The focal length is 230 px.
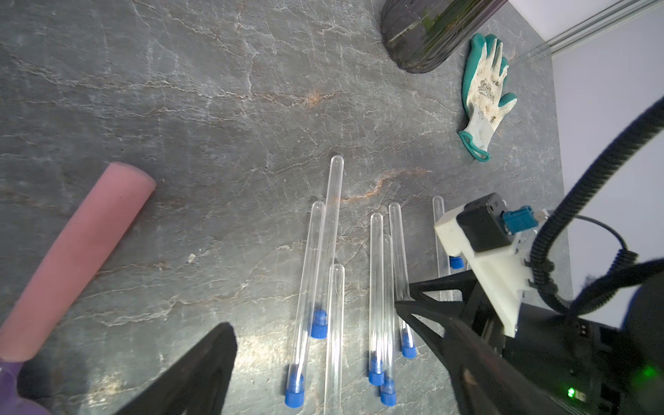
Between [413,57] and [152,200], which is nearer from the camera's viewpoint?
[152,200]

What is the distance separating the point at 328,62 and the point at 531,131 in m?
0.499

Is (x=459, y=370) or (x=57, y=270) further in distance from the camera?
(x=57, y=270)

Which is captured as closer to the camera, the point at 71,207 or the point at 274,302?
the point at 71,207

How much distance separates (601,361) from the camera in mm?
139

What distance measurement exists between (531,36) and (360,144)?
2.031 feet

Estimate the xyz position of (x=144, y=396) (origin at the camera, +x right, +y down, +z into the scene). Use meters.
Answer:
(-0.049, 0.047, 0.060)

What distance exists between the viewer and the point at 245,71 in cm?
20.2

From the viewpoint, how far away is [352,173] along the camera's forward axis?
0.821ft

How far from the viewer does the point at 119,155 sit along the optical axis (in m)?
0.155

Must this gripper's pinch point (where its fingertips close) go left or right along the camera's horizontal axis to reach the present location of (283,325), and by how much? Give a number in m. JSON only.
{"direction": "left", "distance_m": 0.044}

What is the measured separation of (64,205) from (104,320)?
70 millimetres

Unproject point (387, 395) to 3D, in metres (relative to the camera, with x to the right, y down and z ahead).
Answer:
(0.053, 0.179, 0.233)

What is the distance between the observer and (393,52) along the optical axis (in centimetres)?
29.3

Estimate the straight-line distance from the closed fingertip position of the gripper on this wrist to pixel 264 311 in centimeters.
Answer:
11.7

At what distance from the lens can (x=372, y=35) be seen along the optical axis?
28.4 cm

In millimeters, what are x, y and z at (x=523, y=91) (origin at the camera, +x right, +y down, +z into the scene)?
(404, -227, 499)

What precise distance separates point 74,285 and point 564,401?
29.7cm

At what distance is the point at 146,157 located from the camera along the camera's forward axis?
0.533 ft

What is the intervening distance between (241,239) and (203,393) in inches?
4.68

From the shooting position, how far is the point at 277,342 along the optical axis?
19.5cm

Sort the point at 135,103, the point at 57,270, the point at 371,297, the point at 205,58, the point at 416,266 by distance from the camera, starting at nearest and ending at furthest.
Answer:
the point at 57,270, the point at 135,103, the point at 205,58, the point at 371,297, the point at 416,266

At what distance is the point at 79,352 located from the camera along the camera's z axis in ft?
0.454

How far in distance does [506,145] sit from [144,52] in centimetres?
53.3

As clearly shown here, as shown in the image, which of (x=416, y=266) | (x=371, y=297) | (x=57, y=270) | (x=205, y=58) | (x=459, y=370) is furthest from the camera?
(x=416, y=266)

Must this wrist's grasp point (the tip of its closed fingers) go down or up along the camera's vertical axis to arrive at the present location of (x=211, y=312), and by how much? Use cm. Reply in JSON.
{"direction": "down", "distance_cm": 2.5}

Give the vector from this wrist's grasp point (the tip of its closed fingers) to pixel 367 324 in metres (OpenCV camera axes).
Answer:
(0.034, 0.066, 0.147)
